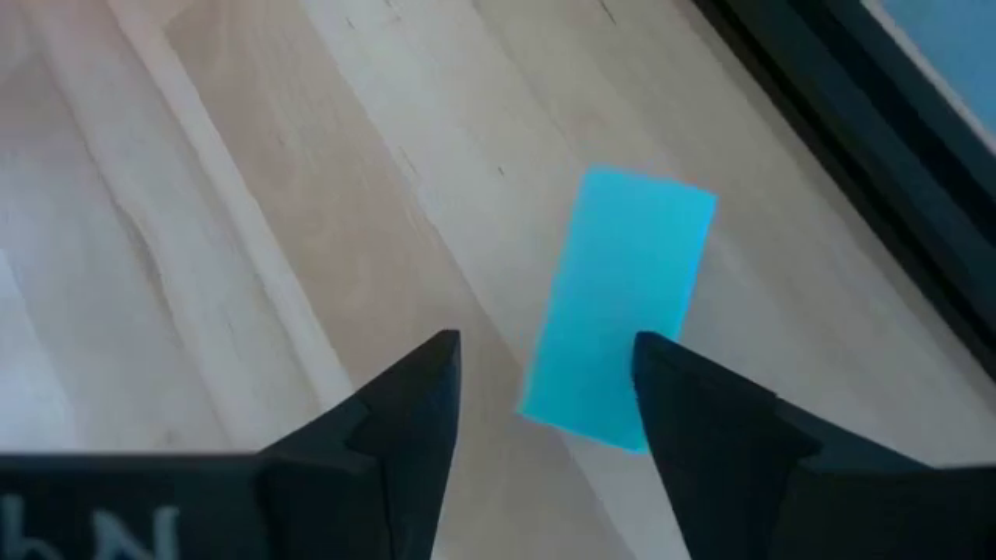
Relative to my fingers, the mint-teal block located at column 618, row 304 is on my right.
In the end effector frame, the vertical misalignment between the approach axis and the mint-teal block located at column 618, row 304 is 0.2 inches up.
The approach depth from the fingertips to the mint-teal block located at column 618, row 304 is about 0.7 inches.
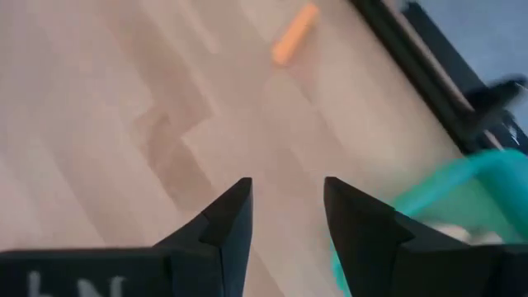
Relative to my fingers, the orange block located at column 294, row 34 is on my right.
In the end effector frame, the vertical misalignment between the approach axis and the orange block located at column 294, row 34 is 2.7 inches up.
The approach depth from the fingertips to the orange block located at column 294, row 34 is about 7.7 inches.
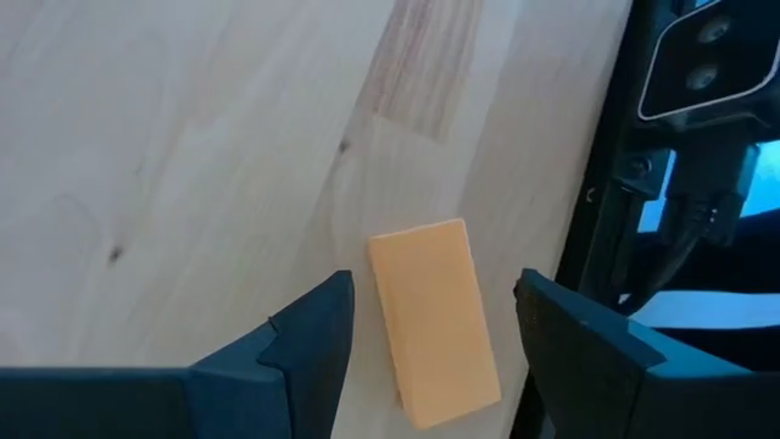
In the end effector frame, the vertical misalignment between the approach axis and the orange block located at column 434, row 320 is 0.7 inches down.
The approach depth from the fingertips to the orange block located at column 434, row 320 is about 0.5 inches.
